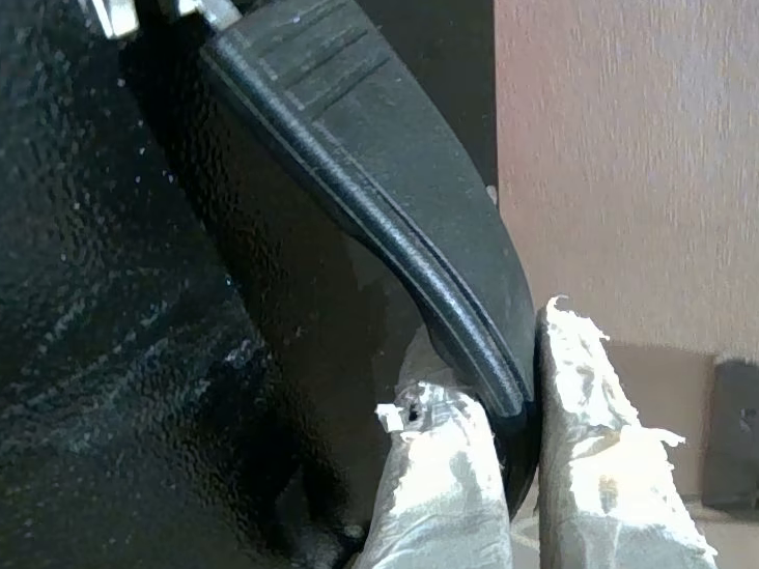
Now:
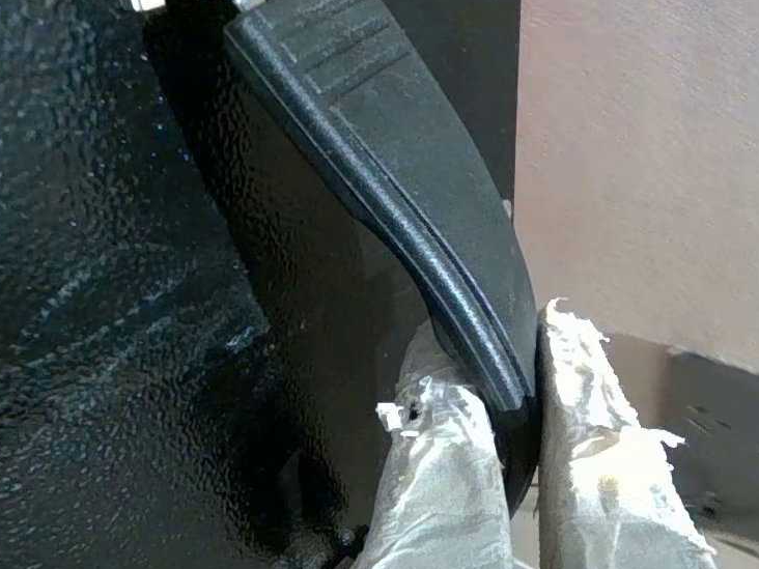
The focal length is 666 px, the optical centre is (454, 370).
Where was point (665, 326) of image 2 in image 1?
[709, 337]
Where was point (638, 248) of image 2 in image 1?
[677, 265]
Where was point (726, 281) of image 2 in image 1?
out of view
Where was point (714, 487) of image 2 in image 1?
out of view
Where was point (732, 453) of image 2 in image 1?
out of view
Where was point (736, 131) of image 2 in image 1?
out of view
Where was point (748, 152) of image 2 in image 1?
out of view
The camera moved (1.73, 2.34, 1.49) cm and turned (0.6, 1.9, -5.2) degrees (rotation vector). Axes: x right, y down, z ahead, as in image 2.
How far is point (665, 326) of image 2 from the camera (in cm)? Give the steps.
In image 1: (709, 337)
Lens distortion: small
With the camera's turn undone = (709, 337) rotated by (-0.6, -1.9, 5.2) degrees = (686, 366)
Disparity in y = 366 - 326 = 40 px
Pixels from centre = 366 - 370 = -4 px
Depth = (focal length * move down - pixels from centre * move ahead) / disparity = (666 * 2.34 - (-4) * 1.49) / 40 = (1558.44 - (-5.96)) / 40 = 1564.4 / 40 = 39.1 cm
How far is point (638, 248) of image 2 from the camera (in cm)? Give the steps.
In image 1: (677, 265)
Lens distortion: small
With the camera's turn undone = (677, 265) rotated by (-0.6, -1.9, 5.2) degrees = (661, 293)
Disparity in y = 293 - 248 = 45 px
Pixels from centre = 293 - 370 = -77 px
Depth = (focal length * move down - pixels from centre * move ahead) / disparity = (666 * 2.34 - (-77) * 1.49) / 45 = (1558.44 - (-114.73)) / 45 = 1673.17 / 45 = 37.2 cm
